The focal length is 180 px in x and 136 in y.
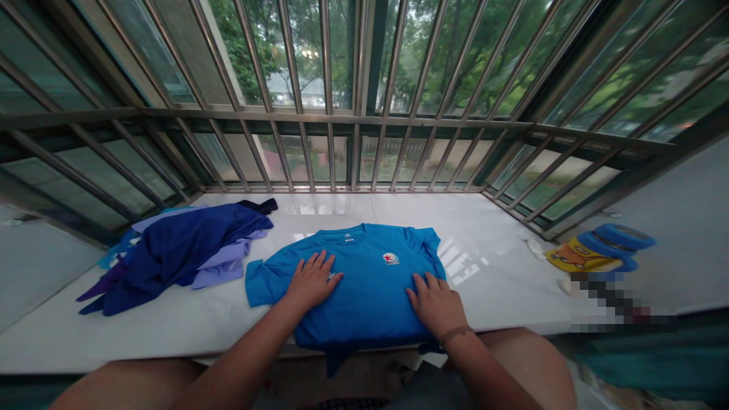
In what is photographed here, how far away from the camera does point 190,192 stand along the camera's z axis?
32.52 inches

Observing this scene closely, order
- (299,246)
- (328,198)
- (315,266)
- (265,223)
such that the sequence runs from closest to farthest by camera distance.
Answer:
1. (315,266)
2. (299,246)
3. (265,223)
4. (328,198)

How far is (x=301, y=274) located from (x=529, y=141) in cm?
107.0

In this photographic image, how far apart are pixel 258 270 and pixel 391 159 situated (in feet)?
18.778

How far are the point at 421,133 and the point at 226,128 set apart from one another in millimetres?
780

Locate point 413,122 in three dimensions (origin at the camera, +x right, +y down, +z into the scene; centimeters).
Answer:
(19.8, -37.4, 64.7)

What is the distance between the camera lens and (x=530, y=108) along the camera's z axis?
0.731 metres

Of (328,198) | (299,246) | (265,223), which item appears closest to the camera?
(299,246)

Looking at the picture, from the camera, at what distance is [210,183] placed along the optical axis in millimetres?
830

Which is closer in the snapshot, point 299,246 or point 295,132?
point 299,246

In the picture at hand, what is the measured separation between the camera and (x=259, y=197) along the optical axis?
819mm

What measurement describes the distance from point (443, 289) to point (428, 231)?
0.277 metres

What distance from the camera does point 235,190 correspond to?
2.773 ft

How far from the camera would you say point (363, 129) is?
731 mm

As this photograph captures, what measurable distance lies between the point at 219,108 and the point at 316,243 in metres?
0.697

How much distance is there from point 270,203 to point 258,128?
408mm

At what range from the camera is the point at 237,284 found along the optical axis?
46.3 cm

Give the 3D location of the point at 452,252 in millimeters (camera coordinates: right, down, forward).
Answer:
(668, 508, 1270)

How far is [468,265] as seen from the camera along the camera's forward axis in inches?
45.83

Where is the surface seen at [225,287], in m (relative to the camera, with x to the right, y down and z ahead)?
(-0.344, 0.299, 0.454)

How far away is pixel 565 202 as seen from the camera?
0.713m

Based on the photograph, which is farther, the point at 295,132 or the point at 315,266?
the point at 295,132
